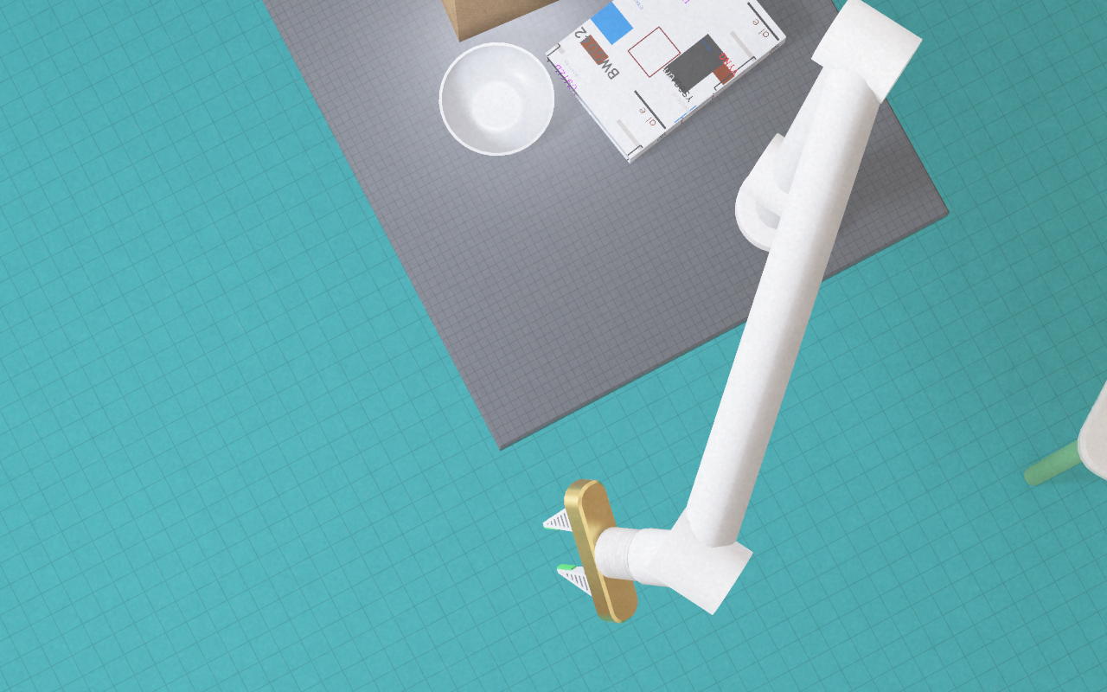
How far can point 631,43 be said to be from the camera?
3319 millimetres

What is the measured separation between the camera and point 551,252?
3.317 meters

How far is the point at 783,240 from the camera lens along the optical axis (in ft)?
9.512

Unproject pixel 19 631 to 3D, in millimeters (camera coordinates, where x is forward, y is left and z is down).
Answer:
(4174, 747, 400)

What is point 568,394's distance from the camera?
3.296 m

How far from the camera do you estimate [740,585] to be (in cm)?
418.7

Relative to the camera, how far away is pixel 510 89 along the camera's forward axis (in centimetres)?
333.7

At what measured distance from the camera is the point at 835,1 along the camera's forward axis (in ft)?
14.103

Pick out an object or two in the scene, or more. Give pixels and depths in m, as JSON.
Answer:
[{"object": "book", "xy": [660, 62], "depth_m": 3.316}]

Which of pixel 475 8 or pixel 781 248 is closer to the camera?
pixel 781 248

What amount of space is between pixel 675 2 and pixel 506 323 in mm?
405

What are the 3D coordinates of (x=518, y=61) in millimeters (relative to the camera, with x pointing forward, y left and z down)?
(3329, 39, -317)

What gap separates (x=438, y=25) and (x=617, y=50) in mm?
206

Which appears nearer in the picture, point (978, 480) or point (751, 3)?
point (751, 3)

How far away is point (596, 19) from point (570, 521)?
614mm

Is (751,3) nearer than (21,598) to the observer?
Yes

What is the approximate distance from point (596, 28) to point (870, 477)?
43.75 inches

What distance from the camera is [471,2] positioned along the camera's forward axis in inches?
125.85
